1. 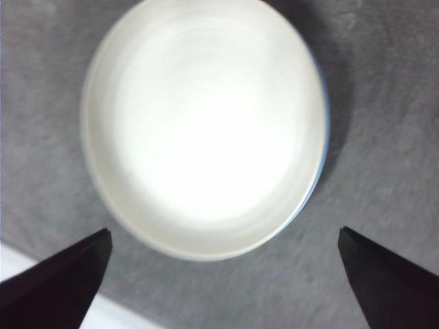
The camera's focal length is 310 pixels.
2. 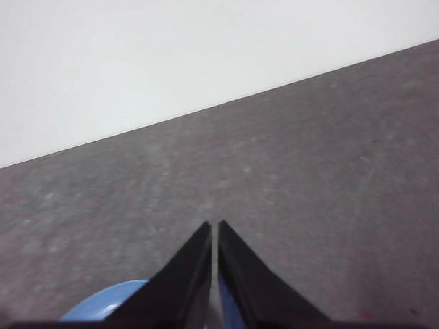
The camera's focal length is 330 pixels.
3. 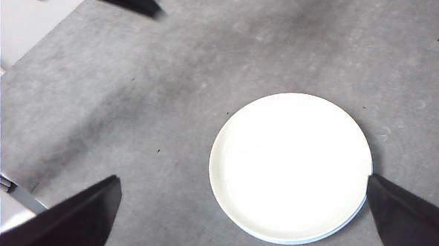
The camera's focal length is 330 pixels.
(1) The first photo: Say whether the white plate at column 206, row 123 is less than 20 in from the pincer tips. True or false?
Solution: True
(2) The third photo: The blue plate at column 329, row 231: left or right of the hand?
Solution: right
